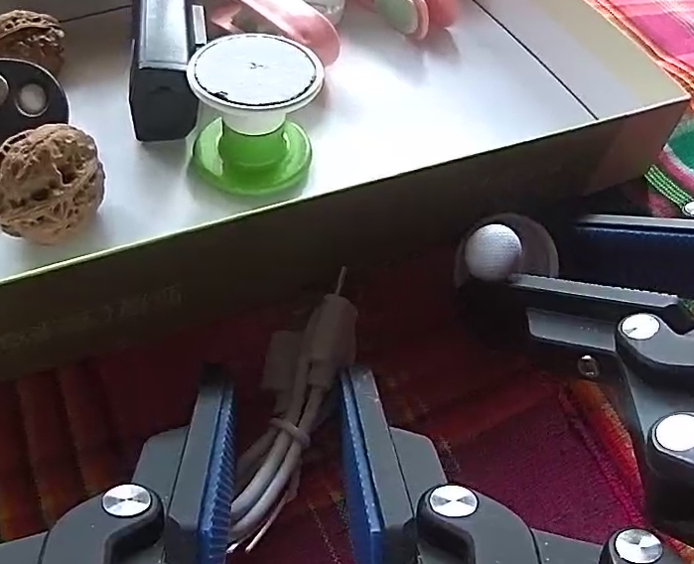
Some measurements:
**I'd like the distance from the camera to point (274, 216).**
11.4 centimeters

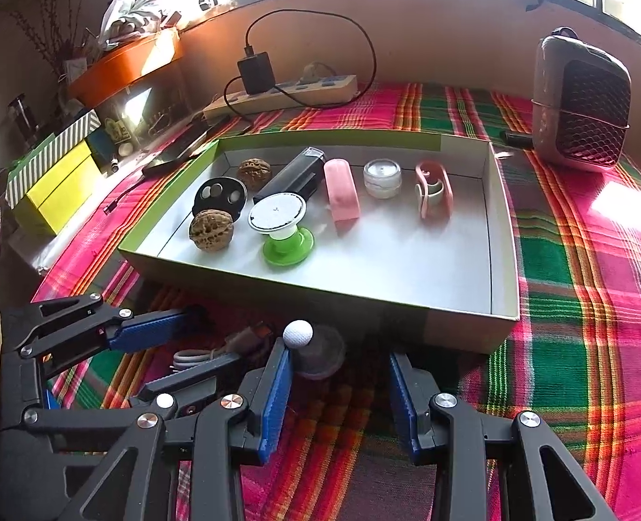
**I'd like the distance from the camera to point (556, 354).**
10.4 centimeters

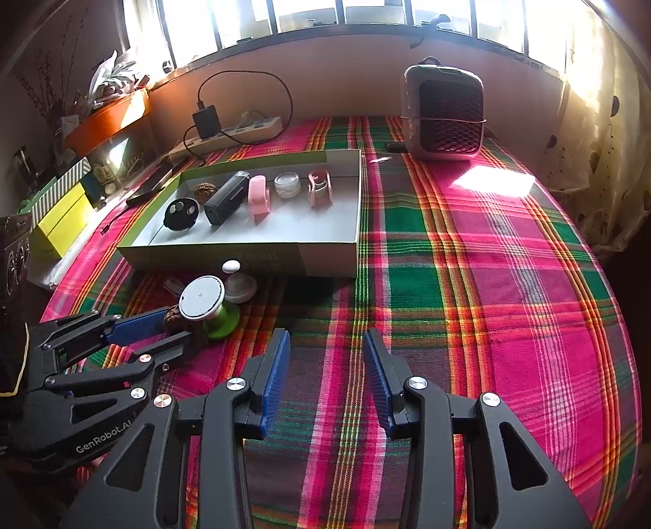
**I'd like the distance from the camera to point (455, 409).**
6.6 centimeters

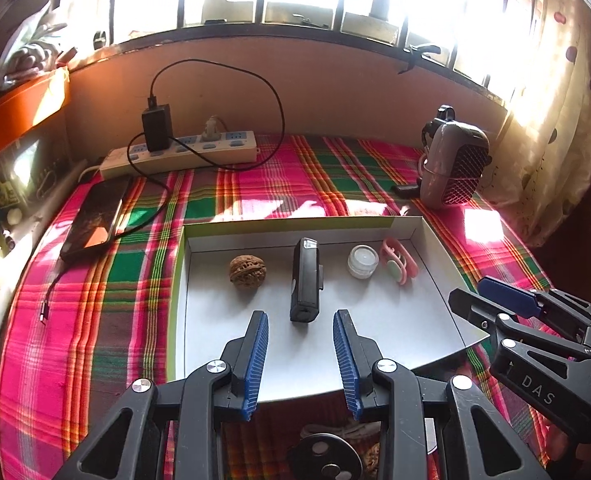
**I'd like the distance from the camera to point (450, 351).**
17.6 centimeters

